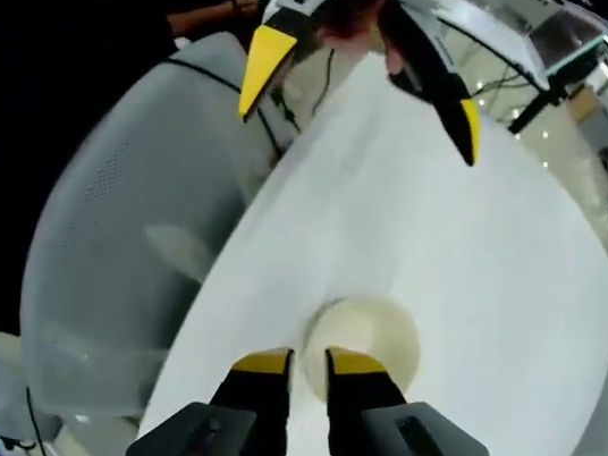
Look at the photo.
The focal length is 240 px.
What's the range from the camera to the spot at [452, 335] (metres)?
Roughly 0.224 metres from the viewpoint.
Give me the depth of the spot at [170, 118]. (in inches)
7.0 inches, roughly.
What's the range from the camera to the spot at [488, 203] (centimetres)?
27.8 centimetres from the camera.
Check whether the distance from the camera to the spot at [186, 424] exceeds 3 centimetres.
Yep
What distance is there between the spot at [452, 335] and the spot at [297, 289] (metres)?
That's roughly 0.192 metres.
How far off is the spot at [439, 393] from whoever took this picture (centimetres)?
20.2 centimetres, roughly.
